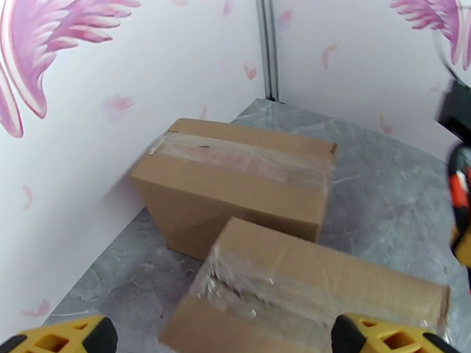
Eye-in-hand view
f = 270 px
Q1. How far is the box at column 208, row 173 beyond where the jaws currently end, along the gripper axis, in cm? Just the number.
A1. 22.2

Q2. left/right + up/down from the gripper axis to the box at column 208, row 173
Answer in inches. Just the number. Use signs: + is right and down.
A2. (-0.8, 1.1)

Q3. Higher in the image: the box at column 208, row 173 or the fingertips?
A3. the box at column 208, row 173

